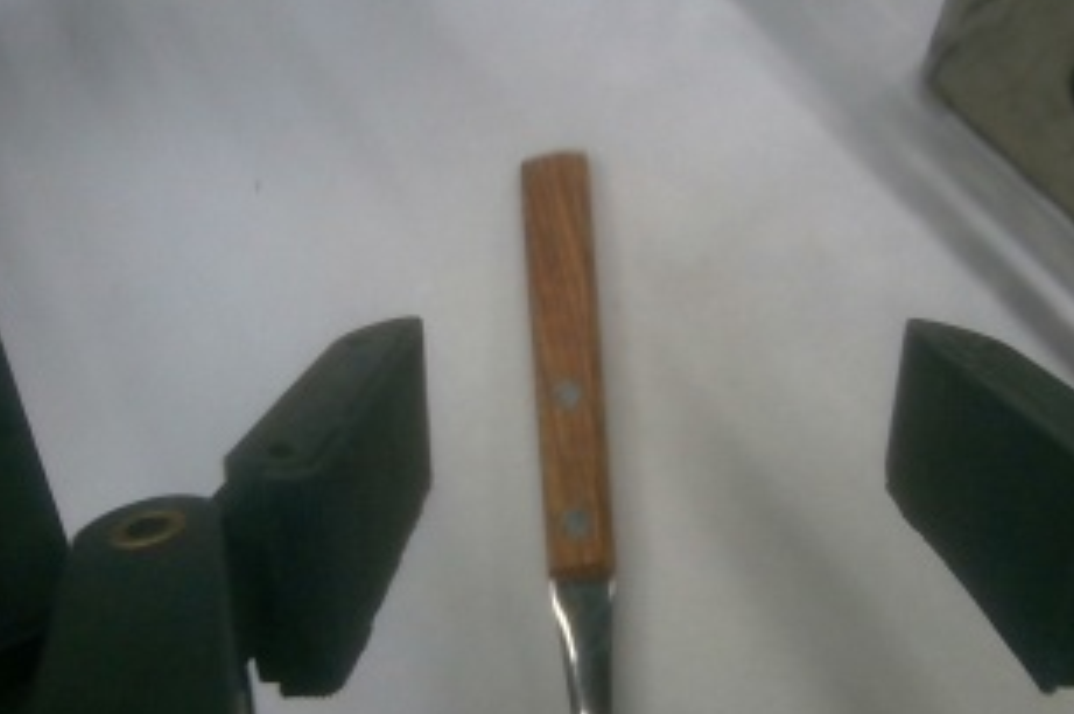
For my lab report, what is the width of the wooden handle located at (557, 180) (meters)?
around 0.014 meters

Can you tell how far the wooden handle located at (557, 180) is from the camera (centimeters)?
around 18.3 centimeters

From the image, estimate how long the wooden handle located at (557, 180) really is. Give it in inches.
around 3.8 inches

